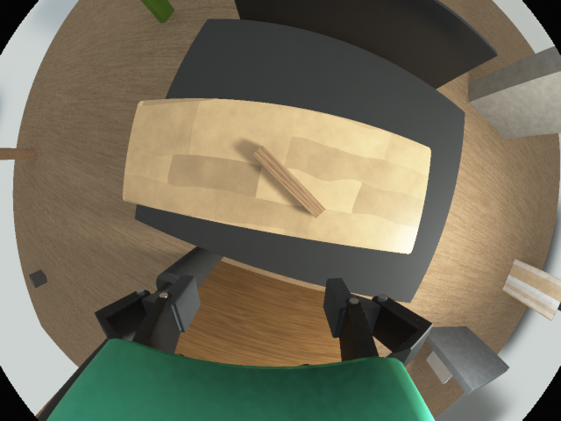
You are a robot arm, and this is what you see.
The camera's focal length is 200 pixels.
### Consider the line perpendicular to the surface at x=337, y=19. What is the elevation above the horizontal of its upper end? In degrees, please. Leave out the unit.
0

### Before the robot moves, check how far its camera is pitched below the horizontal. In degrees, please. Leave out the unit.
82

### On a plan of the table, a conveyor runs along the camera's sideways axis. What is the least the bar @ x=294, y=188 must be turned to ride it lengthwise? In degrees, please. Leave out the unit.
45

